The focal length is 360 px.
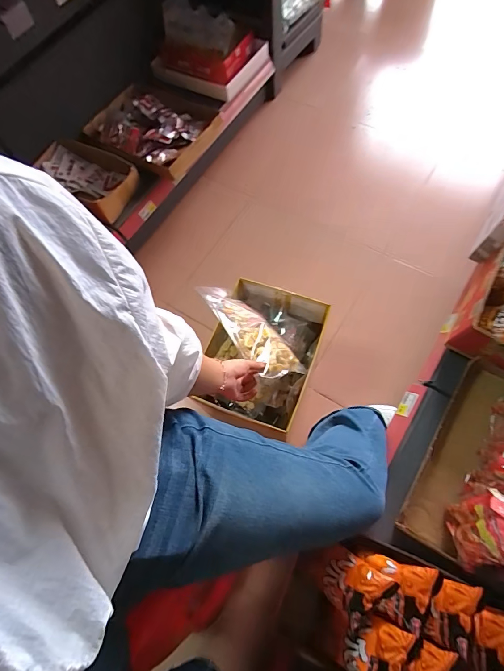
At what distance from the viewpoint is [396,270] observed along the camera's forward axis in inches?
45.66

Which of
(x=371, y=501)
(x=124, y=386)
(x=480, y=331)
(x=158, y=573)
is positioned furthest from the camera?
(x=480, y=331)

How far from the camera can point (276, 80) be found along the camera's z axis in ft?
4.153

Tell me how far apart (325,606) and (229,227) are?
110.7 cm

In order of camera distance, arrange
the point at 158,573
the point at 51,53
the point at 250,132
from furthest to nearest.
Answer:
the point at 250,132, the point at 51,53, the point at 158,573

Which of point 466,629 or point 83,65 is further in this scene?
point 83,65

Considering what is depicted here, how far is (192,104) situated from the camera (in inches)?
43.91

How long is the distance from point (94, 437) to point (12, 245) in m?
0.129

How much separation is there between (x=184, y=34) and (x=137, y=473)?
4.460 feet

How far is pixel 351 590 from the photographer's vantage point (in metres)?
0.574

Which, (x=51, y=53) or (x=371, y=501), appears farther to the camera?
(x=51, y=53)

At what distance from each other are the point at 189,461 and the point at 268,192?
1.067 metres

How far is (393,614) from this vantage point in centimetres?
56.6

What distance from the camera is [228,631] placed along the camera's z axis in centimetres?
78.7

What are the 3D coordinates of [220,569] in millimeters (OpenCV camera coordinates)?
(-37, 271, 411)

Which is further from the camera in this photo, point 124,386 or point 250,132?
point 250,132

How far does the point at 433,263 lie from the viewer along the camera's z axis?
46.14 inches

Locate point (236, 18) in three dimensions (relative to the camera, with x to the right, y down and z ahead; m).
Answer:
(-0.050, -1.032, 1.156)

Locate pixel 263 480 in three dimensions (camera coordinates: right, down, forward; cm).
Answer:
(1.4, 17.3, 42.5)

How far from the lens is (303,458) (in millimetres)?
480

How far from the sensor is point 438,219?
116.8cm

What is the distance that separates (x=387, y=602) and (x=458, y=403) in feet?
1.347

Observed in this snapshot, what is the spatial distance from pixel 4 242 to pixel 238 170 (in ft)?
4.000
